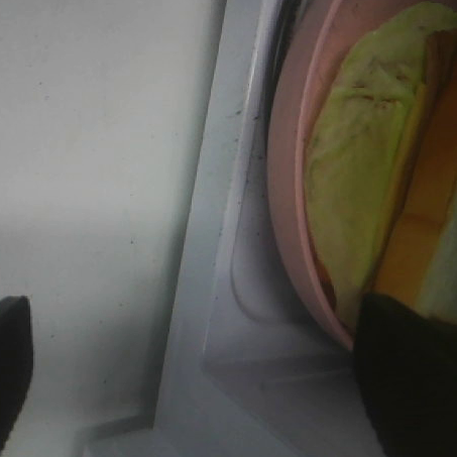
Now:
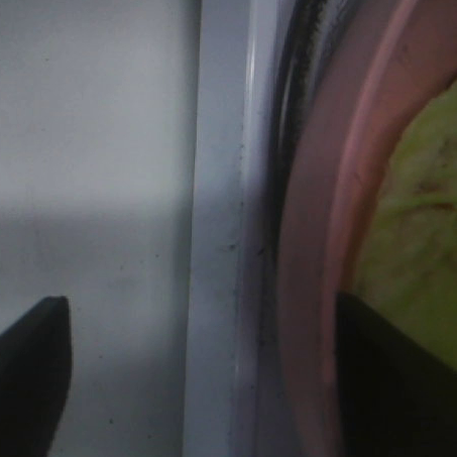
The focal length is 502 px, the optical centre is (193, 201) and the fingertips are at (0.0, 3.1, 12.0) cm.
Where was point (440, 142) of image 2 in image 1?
[370, 59]
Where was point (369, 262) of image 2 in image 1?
[322, 125]
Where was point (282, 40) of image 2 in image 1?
out of view
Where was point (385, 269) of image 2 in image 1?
[331, 131]
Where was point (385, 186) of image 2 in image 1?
[337, 80]
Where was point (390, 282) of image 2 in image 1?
[333, 139]
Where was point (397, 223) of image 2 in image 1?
[341, 103]
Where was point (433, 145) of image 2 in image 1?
[366, 60]
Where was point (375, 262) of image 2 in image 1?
[326, 126]
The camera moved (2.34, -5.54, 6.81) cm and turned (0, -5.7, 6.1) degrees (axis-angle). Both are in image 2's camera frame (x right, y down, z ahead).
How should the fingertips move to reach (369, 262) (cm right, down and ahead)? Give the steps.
Same point in image 1: (322, 125)
Lens distortion: small
Corrected for the turn = (322, 125) rotated by (0, 5.7, -6.1) degrees = (368, 106)
Parallax in y = 106 - 262 = -156 px
Pixels from centre = 106 - 201 = -95 px
Depth = (focal length · move down - pixels from centre · move ahead) / parallax = (502 · (-5.54) - (-95) · 6.81) / (-156) = (-2781.08 - (-646.95)) / (-156) = -2134.13 / (-156) = 13.7 cm
Right of the camera = (x - centre x) · depth / focal length = (369 - 193) · 13.7 / 502 = 4.8 cm
Down from the camera = (y - centre y) · depth / focal length = (262 - 201) · 13.7 / 502 = 1.7 cm
From the fingertips = (right, down, depth) - fingertips = (4.8, 1.7, 13.7) - (0.0, 3.1, 12.0) = (4.8, -1.4, 1.7) cm
Between the fingers? no
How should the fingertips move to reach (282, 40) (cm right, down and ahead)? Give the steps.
Same point in image 1: out of view, so can't triangulate
Estimated depth ≈ 13.0 cm
Right of the camera = (x - centre x) · depth / focal length = (282 - 193) · 13.0 / 502 = 2.3 cm
Down from the camera = (y - centre y) · depth / focal length = (40 - 201) · 13.0 / 502 = -4.2 cm
From the fingertips = (right, down, depth) - fingertips = (2.3, -4.2, 13.0) - (0.0, 3.1, 12.0) = (2.3, -7.3, 1.0) cm
Between the fingers? no
